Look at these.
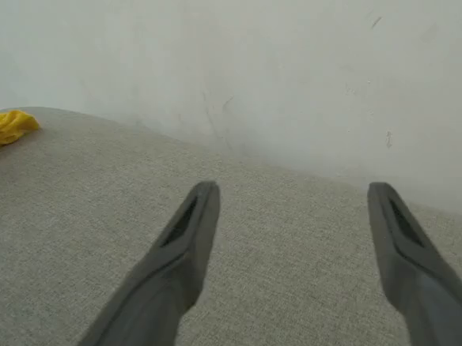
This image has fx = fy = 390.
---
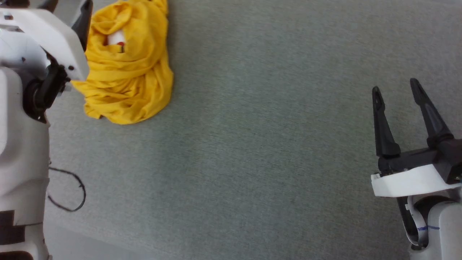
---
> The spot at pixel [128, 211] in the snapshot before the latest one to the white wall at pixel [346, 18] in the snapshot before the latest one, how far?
27.3 centimeters
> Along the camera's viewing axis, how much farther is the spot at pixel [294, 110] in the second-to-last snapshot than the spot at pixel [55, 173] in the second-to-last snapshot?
9.1 centimeters
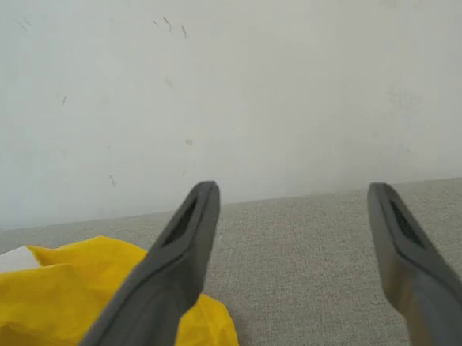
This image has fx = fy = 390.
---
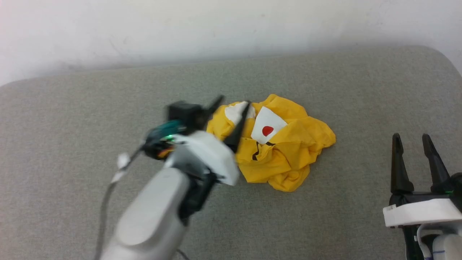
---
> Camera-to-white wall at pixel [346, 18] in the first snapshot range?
37.4 centimeters
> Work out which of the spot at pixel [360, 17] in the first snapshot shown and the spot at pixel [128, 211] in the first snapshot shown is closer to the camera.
the spot at pixel [128, 211] in the first snapshot shown
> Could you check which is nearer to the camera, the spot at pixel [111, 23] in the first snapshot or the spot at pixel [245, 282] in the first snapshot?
the spot at pixel [245, 282] in the first snapshot
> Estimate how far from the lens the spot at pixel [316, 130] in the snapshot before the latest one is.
53.7 centimeters
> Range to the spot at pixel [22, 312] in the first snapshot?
23.9 centimeters
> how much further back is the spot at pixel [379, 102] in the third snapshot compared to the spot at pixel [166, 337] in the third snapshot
42.8 centimeters
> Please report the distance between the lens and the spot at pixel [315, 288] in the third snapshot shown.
30.7 centimeters
